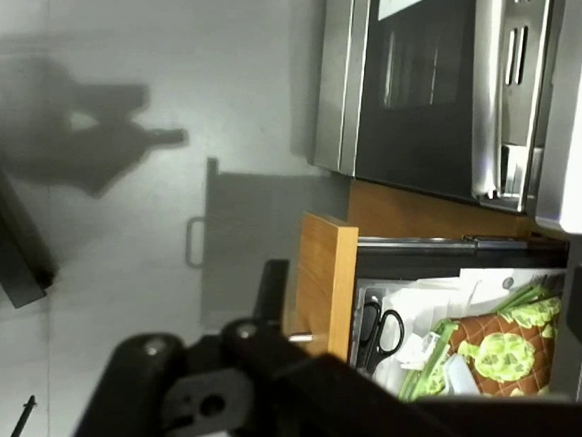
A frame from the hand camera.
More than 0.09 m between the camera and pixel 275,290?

Yes.

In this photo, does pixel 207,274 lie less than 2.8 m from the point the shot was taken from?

Yes.

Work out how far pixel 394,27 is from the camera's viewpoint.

0.83 m.

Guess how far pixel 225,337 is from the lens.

0.11 m.

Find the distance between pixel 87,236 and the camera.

1.22 m.

